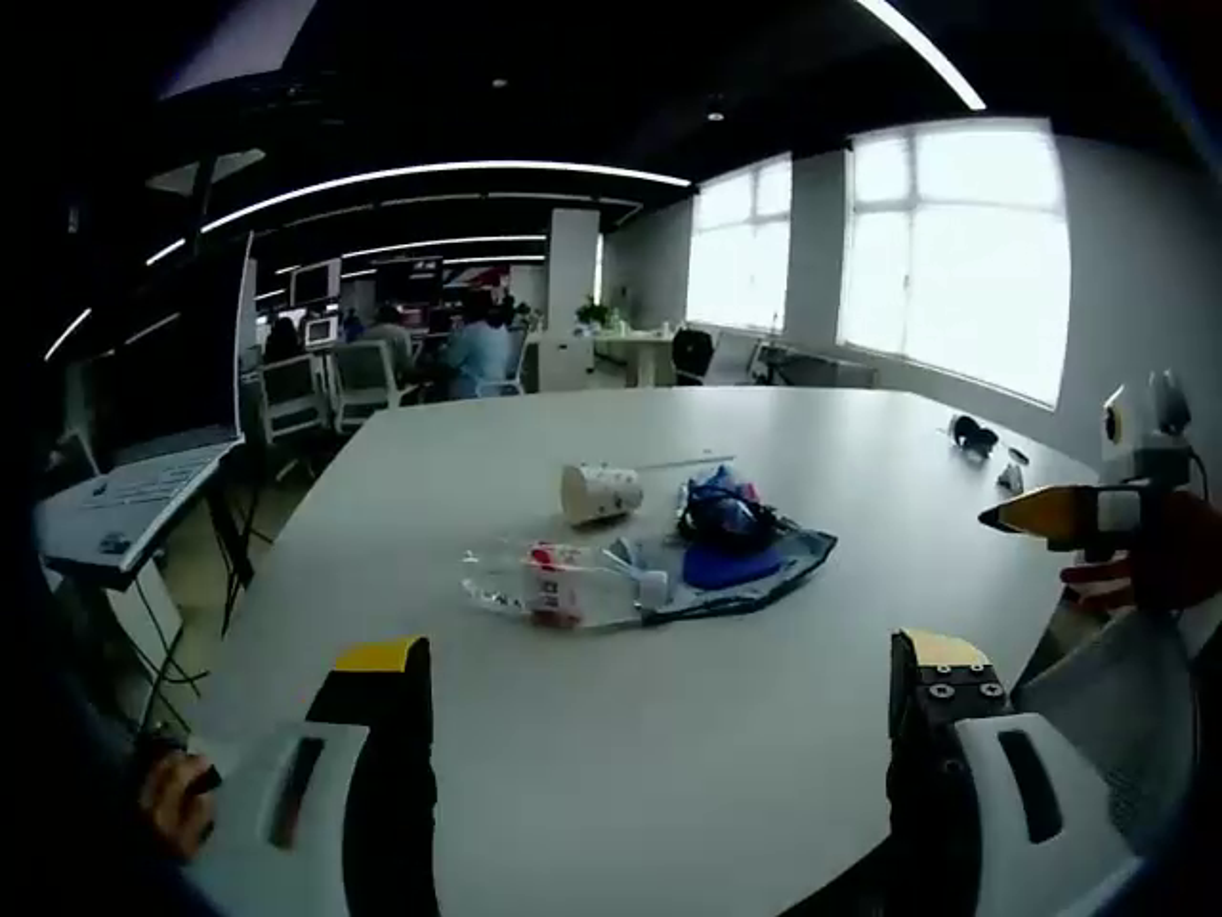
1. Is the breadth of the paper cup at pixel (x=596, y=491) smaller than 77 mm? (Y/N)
Y
